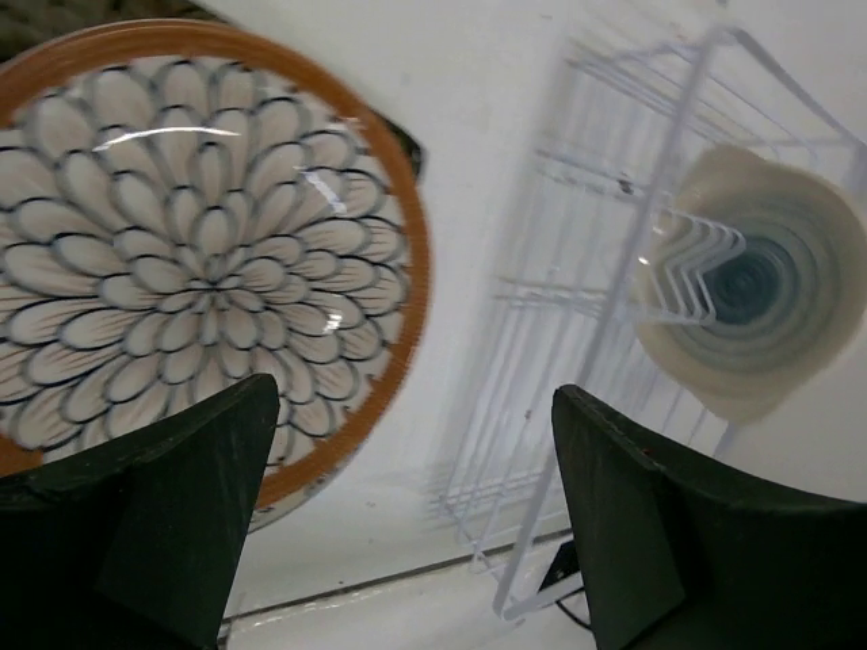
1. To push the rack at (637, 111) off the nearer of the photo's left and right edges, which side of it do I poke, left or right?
Left
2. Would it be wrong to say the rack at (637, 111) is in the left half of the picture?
Yes
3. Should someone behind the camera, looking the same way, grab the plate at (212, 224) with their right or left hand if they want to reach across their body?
Right
